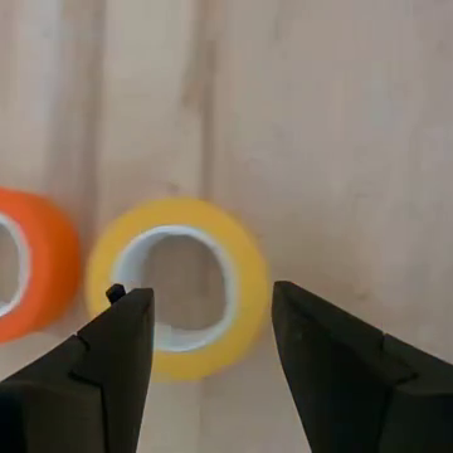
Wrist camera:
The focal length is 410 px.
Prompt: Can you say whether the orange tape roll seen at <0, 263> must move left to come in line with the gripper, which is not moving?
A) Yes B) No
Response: B)

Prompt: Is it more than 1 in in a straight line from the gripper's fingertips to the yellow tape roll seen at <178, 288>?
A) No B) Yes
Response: B)

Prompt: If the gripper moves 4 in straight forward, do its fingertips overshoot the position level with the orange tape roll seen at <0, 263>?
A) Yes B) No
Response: A)

